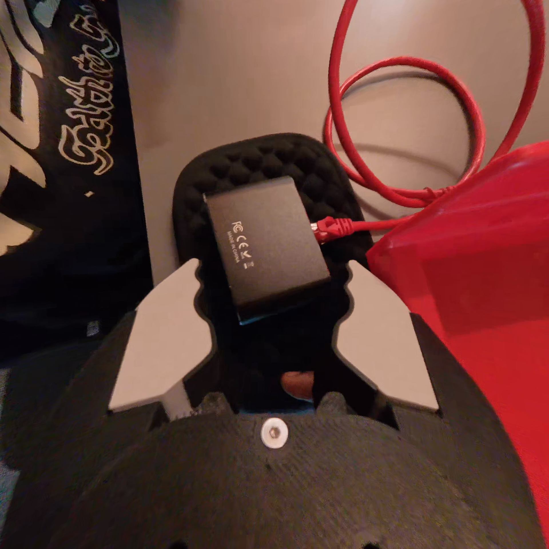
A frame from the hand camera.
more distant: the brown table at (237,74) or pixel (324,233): brown table at (237,74)
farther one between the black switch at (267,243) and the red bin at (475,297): red bin
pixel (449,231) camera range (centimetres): 11
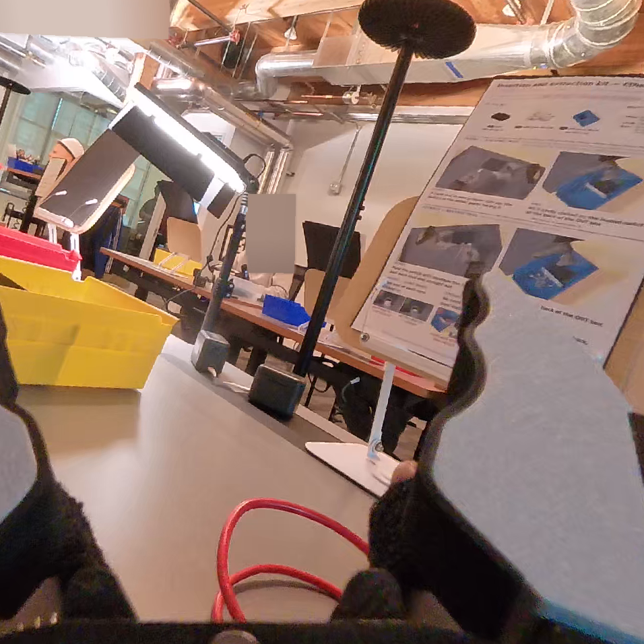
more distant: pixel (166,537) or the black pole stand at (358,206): black pole stand at (358,206)
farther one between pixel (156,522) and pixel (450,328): pixel (450,328)
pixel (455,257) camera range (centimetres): 73
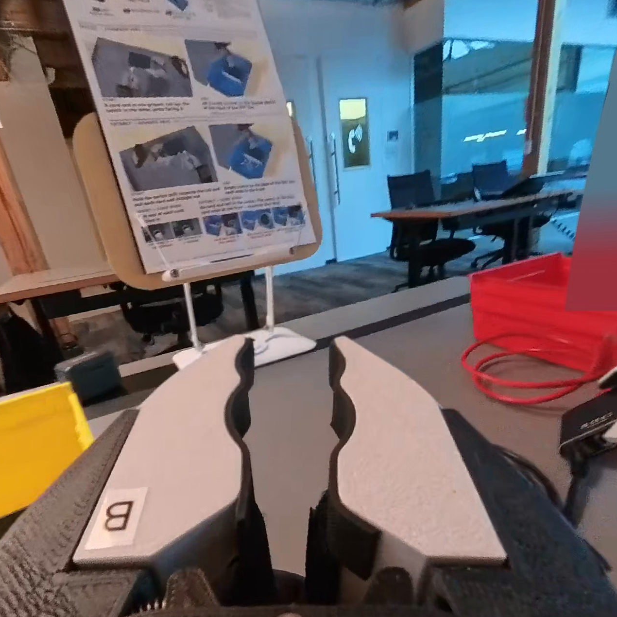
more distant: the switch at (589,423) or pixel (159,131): pixel (159,131)
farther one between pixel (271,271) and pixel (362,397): pixel (271,271)
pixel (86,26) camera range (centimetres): 57
